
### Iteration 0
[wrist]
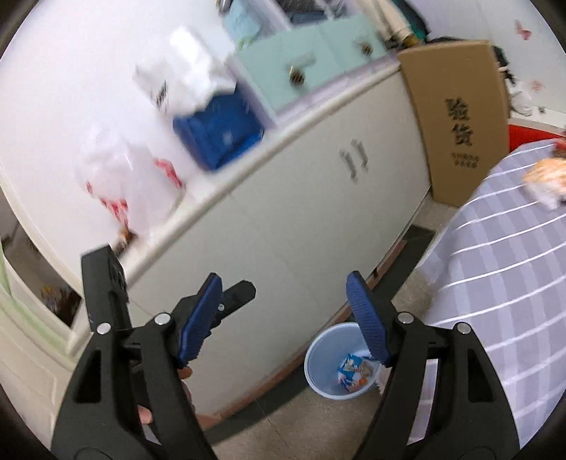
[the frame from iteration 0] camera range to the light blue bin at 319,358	635 millimeters

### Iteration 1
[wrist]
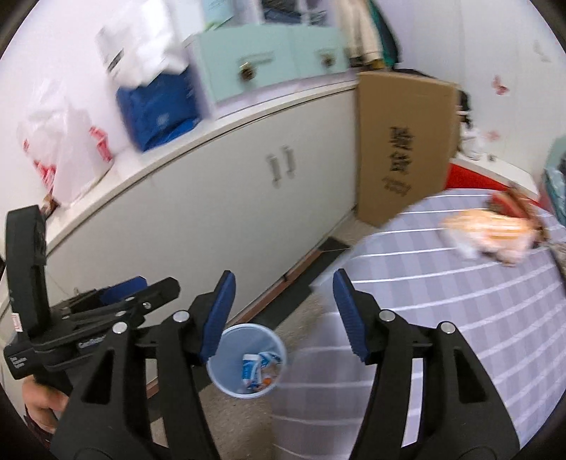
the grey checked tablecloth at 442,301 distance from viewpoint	162 millimeters
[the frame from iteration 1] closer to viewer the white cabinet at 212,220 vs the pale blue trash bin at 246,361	the white cabinet
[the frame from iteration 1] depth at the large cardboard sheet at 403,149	799 millimeters
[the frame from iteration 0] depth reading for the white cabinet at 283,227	604 millimeters
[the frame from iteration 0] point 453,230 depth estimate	188 millimeters
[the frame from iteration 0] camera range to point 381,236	868 millimeters
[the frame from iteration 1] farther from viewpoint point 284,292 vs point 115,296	point 284,292
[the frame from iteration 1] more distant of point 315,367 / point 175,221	point 175,221
